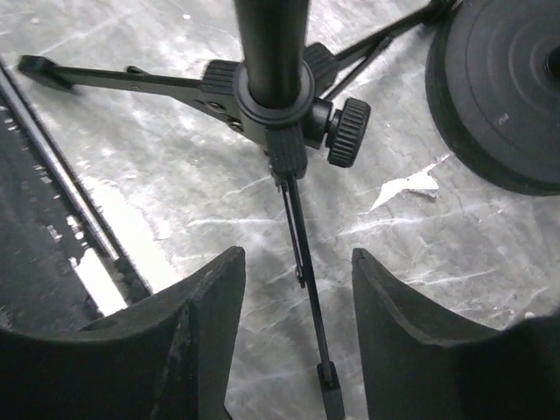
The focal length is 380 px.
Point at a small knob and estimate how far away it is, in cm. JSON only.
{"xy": [349, 122], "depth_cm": 11.4}
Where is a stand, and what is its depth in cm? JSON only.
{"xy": [259, 94], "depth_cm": 9.8}
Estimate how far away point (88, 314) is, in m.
0.158
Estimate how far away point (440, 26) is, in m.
0.183
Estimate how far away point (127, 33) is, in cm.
17.5
